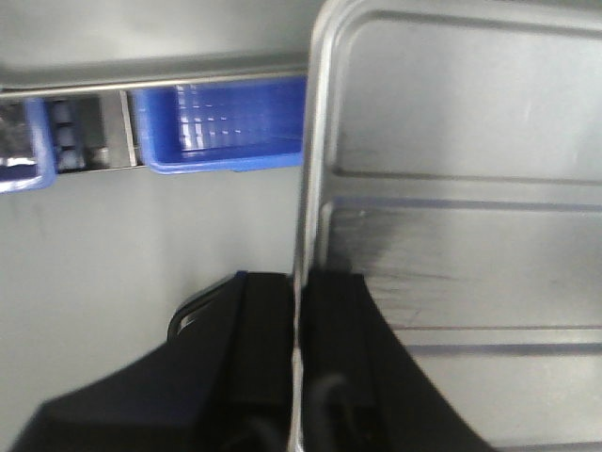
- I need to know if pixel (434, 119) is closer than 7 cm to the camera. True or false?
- False.
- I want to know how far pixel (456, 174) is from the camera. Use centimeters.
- 12.6 cm.
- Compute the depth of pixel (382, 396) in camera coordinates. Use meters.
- 0.068 m.
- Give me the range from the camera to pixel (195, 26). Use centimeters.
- 21.6 cm.
